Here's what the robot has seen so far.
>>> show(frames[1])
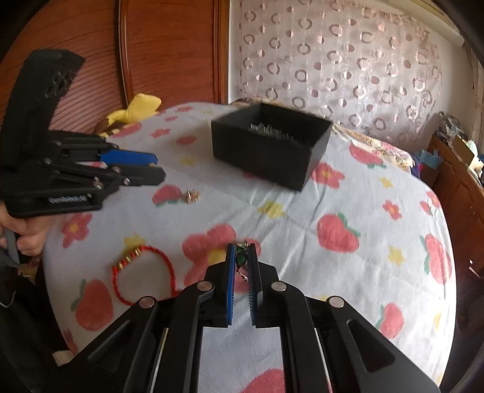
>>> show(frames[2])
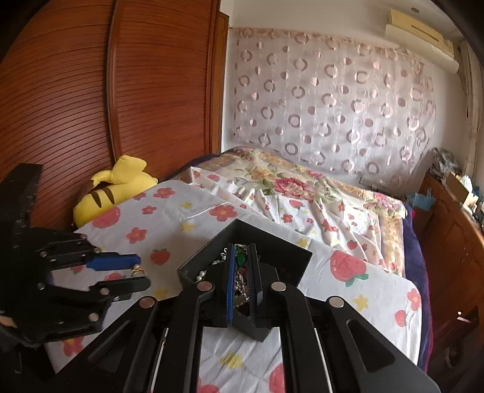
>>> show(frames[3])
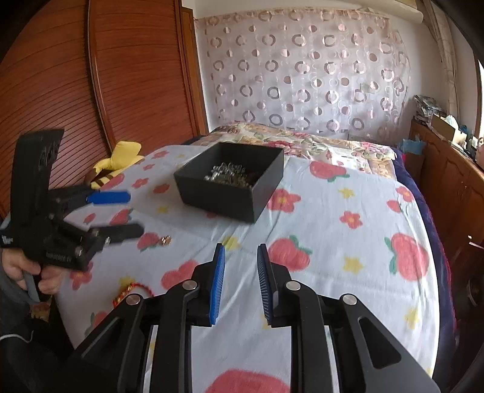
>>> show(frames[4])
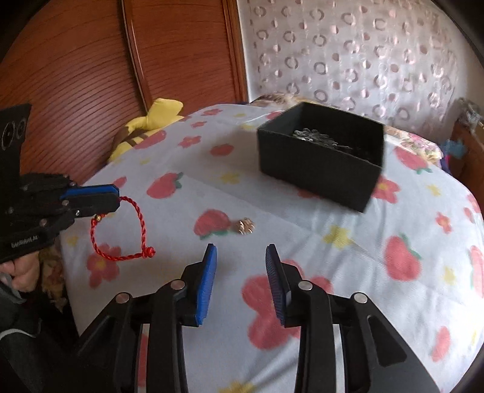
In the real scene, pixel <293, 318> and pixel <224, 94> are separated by 128.4 cm, point to point.
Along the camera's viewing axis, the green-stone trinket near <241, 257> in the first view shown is 11.8 cm out.
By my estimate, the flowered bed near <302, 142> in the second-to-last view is 115.1 cm from the camera.
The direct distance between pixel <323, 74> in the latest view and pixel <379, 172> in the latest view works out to 196.7 cm.
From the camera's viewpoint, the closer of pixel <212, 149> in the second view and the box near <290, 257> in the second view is the box near <290, 257> in the second view.
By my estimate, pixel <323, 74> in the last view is 141.9 cm from the camera.
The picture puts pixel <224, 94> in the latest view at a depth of 108.3 cm.
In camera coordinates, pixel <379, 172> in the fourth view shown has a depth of 11.9 cm.
